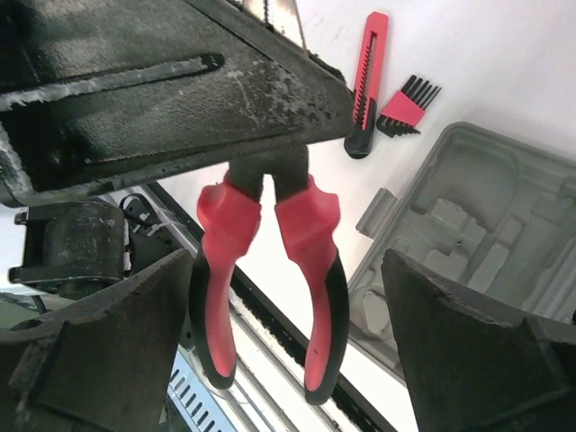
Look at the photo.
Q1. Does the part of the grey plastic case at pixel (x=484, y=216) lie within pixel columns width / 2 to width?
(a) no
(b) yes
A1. b

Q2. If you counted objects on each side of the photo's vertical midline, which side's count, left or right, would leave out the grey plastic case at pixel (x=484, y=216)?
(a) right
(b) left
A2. b

